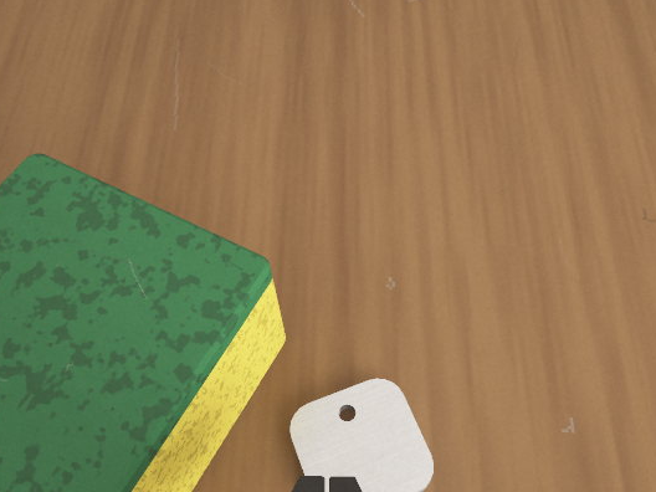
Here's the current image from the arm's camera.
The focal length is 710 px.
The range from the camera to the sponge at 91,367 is 13 centimetres.
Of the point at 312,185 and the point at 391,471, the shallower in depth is the point at 391,471.
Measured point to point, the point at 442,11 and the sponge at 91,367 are 17 centimetres apart.
